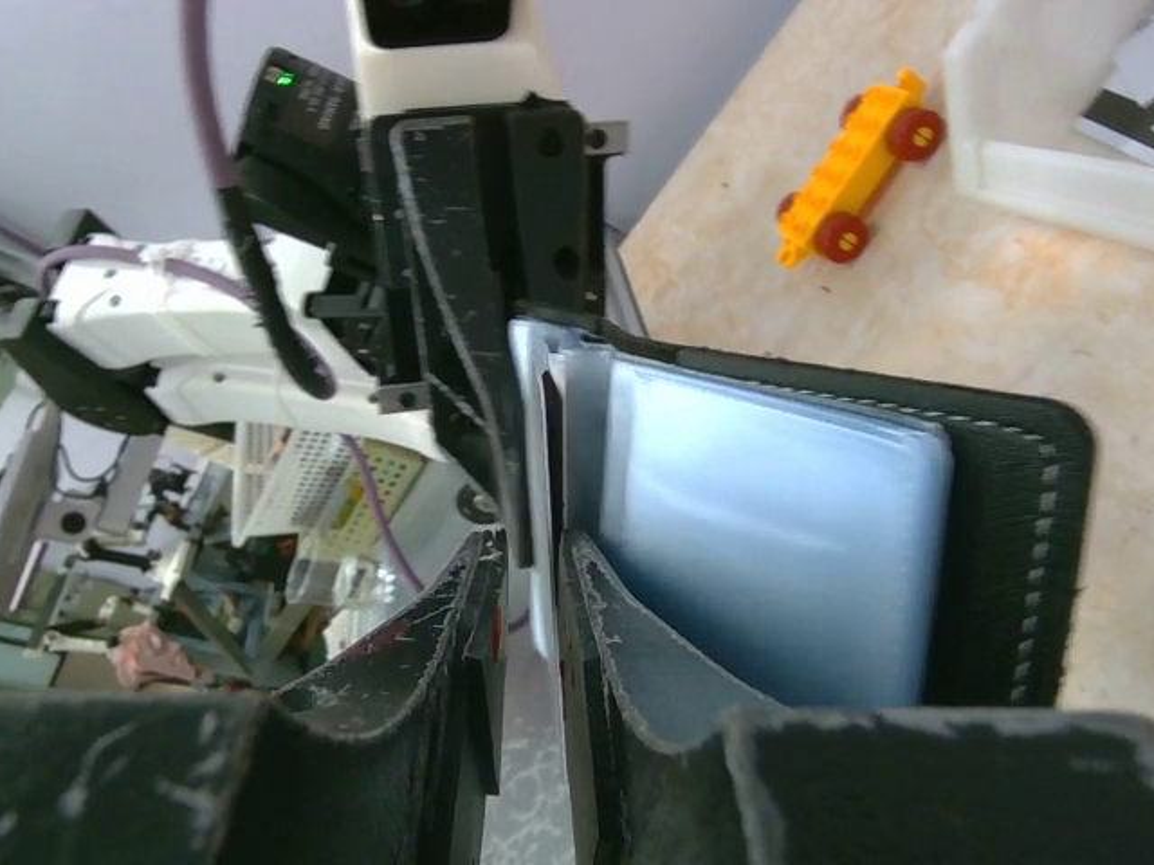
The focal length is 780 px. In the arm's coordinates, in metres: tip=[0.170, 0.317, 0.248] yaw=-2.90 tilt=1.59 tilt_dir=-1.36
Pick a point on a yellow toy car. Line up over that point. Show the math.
Yellow toy car: pixel (889, 127)
Where the gripper would land: (1136, 777)
Offset right in the picture: about 0.047 m (measured parallel to the ground, though from here the point appears left of the landing spot)
Offset up in the picture: about 0.321 m
Picture right, in the arm's axes = (cos(yaw), sin(yaw)) = (cos(-2.90), sin(-2.90)) = (-0.971, -0.239)
Picture up, in the arm's axes = (-sin(yaw), cos(yaw)) = (0.239, -0.971)
Move = offset right * picture right + offset up * picture up = 0.047 * (-0.971, -0.239) + 0.321 * (0.239, -0.971) = (0.031, -0.323) m
Goal = tip + move = (0.170, 0.317) + (0.031, -0.323) = (0.201, -0.006) m
Distance to move = sqrt(0.031^2 + (-0.323)^2) = 0.324 m
Lined up before moving (within 0.02 m)? 0.324 >= 0.02, so no
